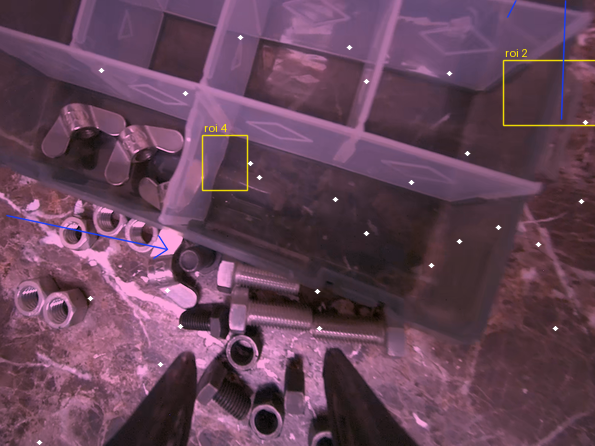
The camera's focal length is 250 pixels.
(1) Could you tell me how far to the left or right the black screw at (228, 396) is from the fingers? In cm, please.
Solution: left: 1.8
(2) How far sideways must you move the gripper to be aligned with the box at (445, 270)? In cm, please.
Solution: right: 10.5
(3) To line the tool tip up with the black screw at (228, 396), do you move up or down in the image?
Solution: down
